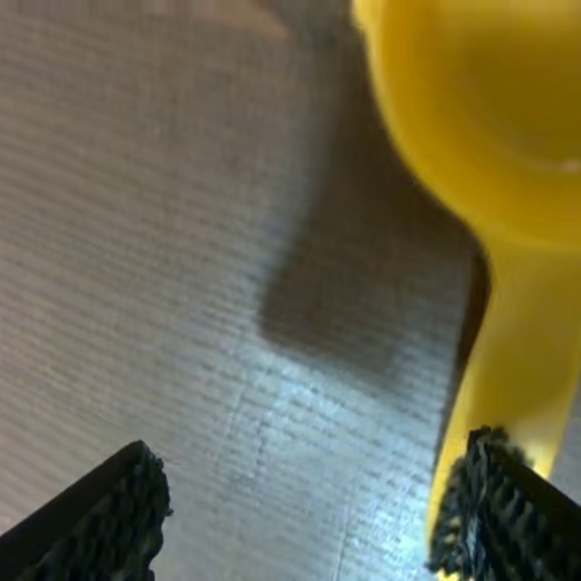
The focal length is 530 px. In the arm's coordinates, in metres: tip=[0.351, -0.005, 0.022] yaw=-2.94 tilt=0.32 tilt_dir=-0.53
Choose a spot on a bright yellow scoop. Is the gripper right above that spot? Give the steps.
Bright yellow scoop: pixel (552, 146)
Where the gripper would land: (342, 401)
Offset right in the picture ~ 0.039 m
Offset up in the picture ~ 0.059 m
Picture right, in the arm's axes = (cos(yaw), sin(yaw)) = (cos(-2.94), sin(-2.94)) = (-0.980, -0.200)
Picture up, in the arm's axes = (-sin(yaw), cos(yaw)) = (0.200, -0.980)
Move = offset right * picture right + offset up * picture up = 0.039 * (-0.980, -0.200) + 0.059 * (0.200, -0.980) = (-0.026, -0.066) m
Goal = tip + move = (0.351, -0.005) + (-0.026, -0.066) = (0.325, -0.071) m
Length of the move = sqrt((-0.026)**2 + (-0.066)**2) = 0.071 m
Lined up (within 0.02 m)? 0.071 >= 0.02, so no
